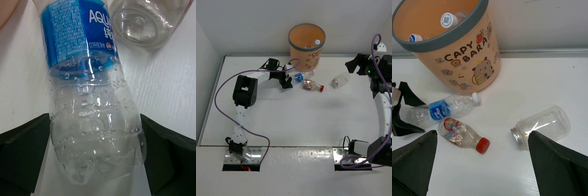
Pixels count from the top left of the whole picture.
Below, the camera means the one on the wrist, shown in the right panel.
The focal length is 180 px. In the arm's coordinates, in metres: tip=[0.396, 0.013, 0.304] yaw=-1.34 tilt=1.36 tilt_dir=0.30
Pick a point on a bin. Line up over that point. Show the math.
Bin: pixel (460, 57)
Spot straight below the gripper: (523, 177)
Error right in the picture ~ -0.099 m
Error up in the picture ~ 0.244 m
Picture right, in the arm's axes = (cos(yaw), sin(yaw)) = (cos(-1.34), sin(-1.34)) = (0.229, -0.973)
Picture up, in the arm's axes = (-sin(yaw), cos(yaw)) = (0.973, 0.229)
Move = error right * picture right + error up * picture up = -0.099 * (0.229, -0.973) + 0.244 * (0.973, 0.229) = (0.215, 0.152) m
Goal = tip + move = (0.396, 0.013) + (0.215, 0.152) = (0.611, 0.165) m
Length of the move = sqrt(0.215**2 + 0.152**2) = 0.263 m
Already lined up (within 0.02 m)? 0.263 >= 0.02, so no
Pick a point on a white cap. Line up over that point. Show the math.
White cap: pixel (447, 19)
Spot straight below the gripper: (523, 177)
Error right in the picture ~ -0.088 m
Error up in the picture ~ 0.260 m
Picture right, in the arm's axes = (cos(yaw), sin(yaw)) = (cos(-1.34), sin(-1.34)) = (0.229, -0.973)
Picture up, in the arm's axes = (-sin(yaw), cos(yaw)) = (0.973, 0.229)
Move = error right * picture right + error up * picture up = -0.088 * (0.229, -0.973) + 0.260 * (0.973, 0.229) = (0.233, 0.145) m
Goal = tip + move = (0.396, 0.013) + (0.233, 0.145) = (0.629, 0.158) m
Length of the move = sqrt(0.233**2 + 0.145**2) = 0.274 m
Already lined up (within 0.02 m)? 0.274 >= 0.02, so no
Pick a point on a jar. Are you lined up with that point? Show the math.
Jar: pixel (543, 126)
Spot straight below the gripper: (523, 177)
Error right in the picture ~ 0.060 m
Error up in the picture ~ 0.100 m
Picture right, in the arm's axes = (cos(yaw), sin(yaw)) = (cos(-1.34), sin(-1.34)) = (0.229, -0.973)
Picture up, in the arm's axes = (-sin(yaw), cos(yaw)) = (0.973, 0.229)
Move = error right * picture right + error up * picture up = 0.060 * (0.229, -0.973) + 0.100 * (0.973, 0.229) = (0.111, -0.035) m
Goal = tip + move = (0.396, 0.013) + (0.111, -0.035) = (0.507, -0.022) m
Length of the move = sqrt(0.111**2 + (-0.035)**2) = 0.116 m
Lined up (within 0.02 m)? 0.116 >= 0.02, so no
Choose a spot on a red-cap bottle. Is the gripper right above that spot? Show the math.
Red-cap bottle: pixel (460, 134)
Spot straight below the gripper: (523, 177)
Error right in the picture ~ -0.153 m
Error up in the picture ~ 0.112 m
Picture right, in the arm's axes = (cos(yaw), sin(yaw)) = (cos(-1.34), sin(-1.34)) = (0.229, -0.973)
Picture up, in the arm's axes = (-sin(yaw), cos(yaw)) = (0.973, 0.229)
Move = error right * picture right + error up * picture up = -0.153 * (0.229, -0.973) + 0.112 * (0.973, 0.229) = (0.074, 0.175) m
Goal = tip + move = (0.396, 0.013) + (0.074, 0.175) = (0.470, 0.188) m
Length of the move = sqrt(0.074**2 + 0.175**2) = 0.190 m
Lined up (within 0.02 m)? 0.190 >= 0.02, so no
